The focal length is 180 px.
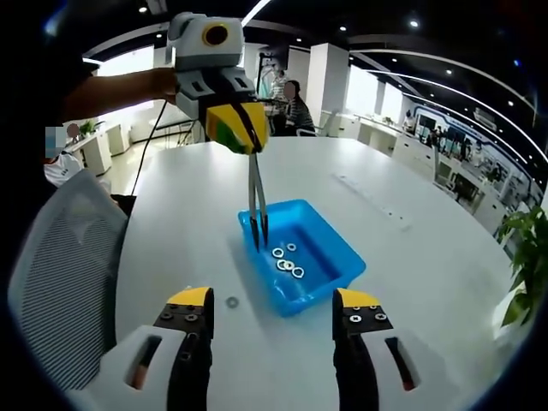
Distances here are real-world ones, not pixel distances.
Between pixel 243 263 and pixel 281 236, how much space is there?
8.3 cm

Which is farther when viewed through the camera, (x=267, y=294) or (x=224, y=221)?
(x=224, y=221)

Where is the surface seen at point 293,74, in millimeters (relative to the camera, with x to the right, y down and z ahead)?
(431, -3272, 3462)

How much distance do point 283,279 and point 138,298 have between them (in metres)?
0.217

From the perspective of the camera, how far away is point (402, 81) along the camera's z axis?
3590 millimetres

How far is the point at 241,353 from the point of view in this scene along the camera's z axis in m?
0.153

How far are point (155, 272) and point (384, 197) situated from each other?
0.583m

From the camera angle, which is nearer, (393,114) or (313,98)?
(313,98)

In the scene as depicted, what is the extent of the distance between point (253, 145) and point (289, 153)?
585mm

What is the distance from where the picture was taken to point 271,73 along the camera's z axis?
1607 millimetres

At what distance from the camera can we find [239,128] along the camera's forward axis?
120 millimetres

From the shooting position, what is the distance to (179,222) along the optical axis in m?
0.317

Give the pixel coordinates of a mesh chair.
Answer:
[60, 258]

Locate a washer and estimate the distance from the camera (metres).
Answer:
[232, 301], 0.207 metres

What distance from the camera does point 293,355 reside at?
154 millimetres

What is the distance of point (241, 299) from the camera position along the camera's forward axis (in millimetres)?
212

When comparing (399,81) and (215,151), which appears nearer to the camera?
(215,151)

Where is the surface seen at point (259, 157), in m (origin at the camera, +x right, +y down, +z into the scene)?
(-0.054, -0.181, 0.614)

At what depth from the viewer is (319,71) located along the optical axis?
3258mm
